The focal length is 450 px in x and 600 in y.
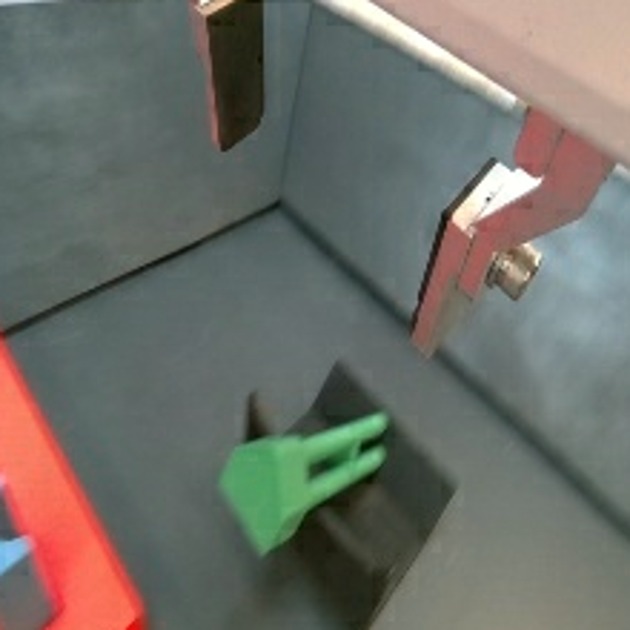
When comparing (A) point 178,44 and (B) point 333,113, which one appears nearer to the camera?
(A) point 178,44

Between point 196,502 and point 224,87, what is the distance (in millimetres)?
254

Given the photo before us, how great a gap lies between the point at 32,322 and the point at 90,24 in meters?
0.226

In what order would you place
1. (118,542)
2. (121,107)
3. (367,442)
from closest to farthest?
1. (118,542)
2. (367,442)
3. (121,107)

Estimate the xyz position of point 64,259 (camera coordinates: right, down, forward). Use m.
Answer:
(-0.233, -0.039, 0.405)

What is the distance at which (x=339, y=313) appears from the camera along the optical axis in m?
0.477

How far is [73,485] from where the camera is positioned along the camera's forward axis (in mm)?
265

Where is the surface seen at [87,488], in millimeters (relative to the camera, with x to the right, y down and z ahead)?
(-164, 94, 316)

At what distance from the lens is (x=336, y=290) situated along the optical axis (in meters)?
0.498

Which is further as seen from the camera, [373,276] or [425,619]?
[373,276]

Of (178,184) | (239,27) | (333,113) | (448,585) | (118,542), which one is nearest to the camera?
(239,27)

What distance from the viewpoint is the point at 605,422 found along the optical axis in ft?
1.306

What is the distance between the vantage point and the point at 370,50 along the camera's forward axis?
556mm

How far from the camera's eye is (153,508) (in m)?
0.318

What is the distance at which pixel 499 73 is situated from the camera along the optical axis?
70mm

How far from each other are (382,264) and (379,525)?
229 millimetres

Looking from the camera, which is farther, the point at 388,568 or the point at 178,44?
the point at 178,44

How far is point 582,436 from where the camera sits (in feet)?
1.320

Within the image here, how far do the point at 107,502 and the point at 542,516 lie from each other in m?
0.342

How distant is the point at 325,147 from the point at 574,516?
38.8 cm

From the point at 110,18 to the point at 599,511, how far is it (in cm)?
57.3

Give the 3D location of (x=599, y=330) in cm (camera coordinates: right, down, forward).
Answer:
(25.6, 1.1, 41.2)

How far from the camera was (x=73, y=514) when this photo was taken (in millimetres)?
254
